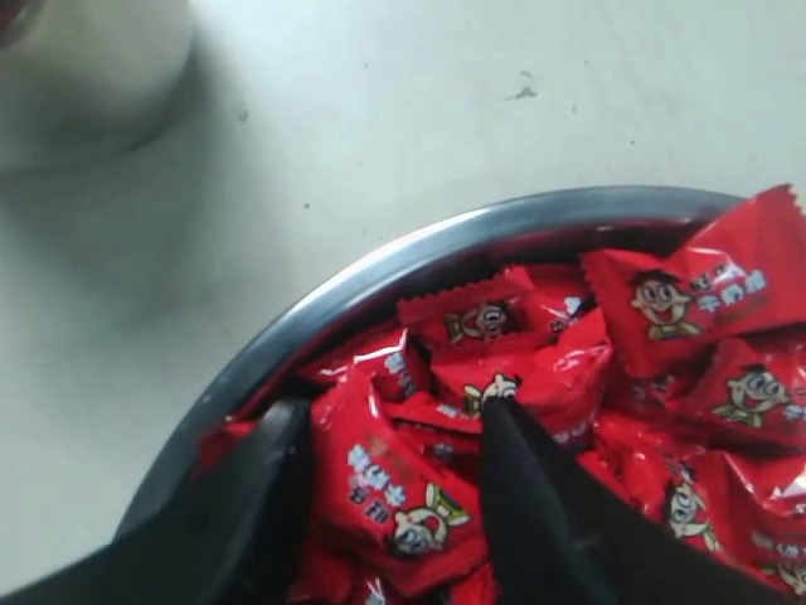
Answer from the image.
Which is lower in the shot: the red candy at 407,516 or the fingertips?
The red candy at 407,516.
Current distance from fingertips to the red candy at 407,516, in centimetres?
About 1.4 centimetres.
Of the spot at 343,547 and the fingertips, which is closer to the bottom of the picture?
The spot at 343,547.
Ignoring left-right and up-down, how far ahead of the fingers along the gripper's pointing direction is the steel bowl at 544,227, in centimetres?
About 2.9 centimetres.
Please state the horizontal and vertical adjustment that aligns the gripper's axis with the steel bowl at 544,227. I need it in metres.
Right 0.032 metres, up 0.034 metres.
